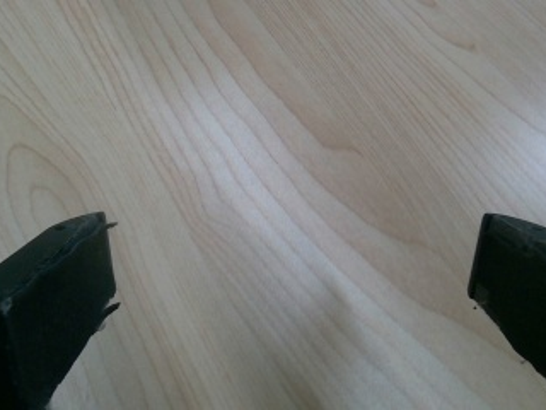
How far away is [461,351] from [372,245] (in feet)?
0.176

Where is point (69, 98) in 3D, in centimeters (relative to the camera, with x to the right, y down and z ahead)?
(-9.2, -4.8, 16.2)

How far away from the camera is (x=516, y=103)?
0.195 m

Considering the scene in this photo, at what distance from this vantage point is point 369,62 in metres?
0.191

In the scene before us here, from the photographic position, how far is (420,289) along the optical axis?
156mm

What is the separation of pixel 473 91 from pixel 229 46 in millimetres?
127

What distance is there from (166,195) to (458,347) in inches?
5.26

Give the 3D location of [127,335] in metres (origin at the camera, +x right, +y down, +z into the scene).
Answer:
(-0.054, 0.048, 0.135)

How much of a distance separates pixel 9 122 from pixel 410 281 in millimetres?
184

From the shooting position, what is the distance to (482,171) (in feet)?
0.586

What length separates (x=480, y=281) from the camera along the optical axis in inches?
3.41

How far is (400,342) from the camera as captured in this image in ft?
0.485

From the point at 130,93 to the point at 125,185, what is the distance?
4.6 centimetres

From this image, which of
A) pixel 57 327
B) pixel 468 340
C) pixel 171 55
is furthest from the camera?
pixel 171 55

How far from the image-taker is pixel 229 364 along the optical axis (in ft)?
0.449

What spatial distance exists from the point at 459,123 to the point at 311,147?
0.255ft

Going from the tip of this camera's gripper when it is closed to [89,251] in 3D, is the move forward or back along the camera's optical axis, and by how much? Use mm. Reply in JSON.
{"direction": "back", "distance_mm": 35}

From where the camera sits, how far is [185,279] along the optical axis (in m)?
0.144

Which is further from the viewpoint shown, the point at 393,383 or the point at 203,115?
the point at 203,115

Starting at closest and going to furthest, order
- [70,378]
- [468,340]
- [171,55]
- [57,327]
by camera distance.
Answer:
[57,327] → [70,378] → [468,340] → [171,55]

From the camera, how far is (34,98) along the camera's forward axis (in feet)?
0.526

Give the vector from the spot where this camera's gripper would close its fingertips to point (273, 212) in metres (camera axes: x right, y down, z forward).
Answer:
(-0.005, -0.003, 0.045)

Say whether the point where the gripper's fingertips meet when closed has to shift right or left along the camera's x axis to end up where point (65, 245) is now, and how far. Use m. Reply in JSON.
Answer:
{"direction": "left", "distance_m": 0.046}

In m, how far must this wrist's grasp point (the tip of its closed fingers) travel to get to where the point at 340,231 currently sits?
0.053

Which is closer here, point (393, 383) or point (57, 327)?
point (57, 327)

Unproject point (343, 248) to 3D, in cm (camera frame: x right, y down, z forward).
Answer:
(3.0, 1.8, 15.7)

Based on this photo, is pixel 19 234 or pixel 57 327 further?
pixel 19 234
